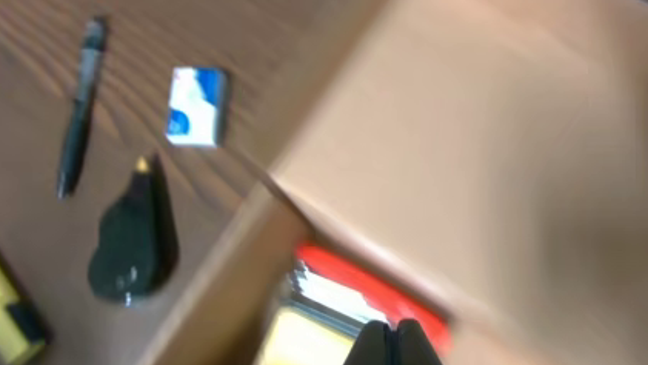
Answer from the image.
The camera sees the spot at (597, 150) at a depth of 209mm.
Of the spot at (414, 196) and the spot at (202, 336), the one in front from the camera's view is the spot at (414, 196).
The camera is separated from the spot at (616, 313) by 191mm.
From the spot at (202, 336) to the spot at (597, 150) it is 207mm.
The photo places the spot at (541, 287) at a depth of 200mm.
